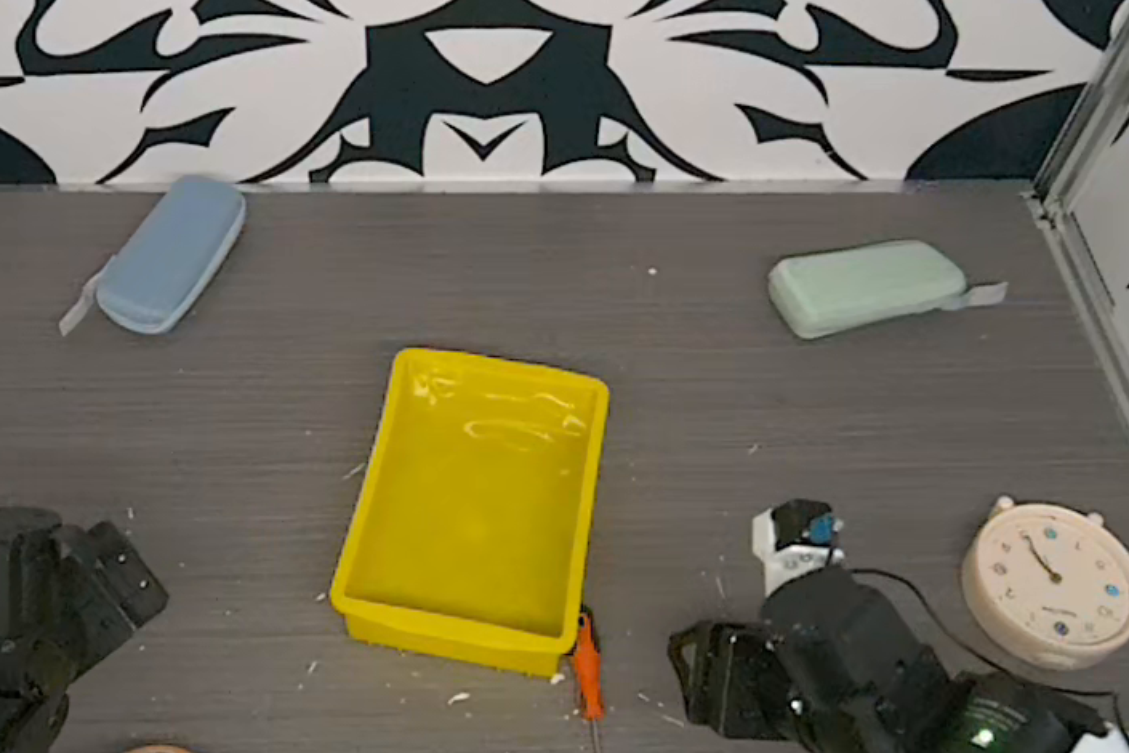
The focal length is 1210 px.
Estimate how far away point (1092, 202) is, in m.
1.25
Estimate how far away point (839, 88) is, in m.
1.19
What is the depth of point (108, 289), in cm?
112.5
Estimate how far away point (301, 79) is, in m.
1.18
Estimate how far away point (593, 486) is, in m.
0.93
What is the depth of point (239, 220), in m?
1.18
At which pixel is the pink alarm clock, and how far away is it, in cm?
(1056, 585), 93.0 cm
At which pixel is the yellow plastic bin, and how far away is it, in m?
(470, 542), 0.979 m
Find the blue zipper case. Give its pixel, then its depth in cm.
(157, 273), 113.9 cm
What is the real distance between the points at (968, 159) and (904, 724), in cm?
79.3
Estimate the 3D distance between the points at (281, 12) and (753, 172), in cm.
51.7
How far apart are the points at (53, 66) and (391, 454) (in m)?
0.52
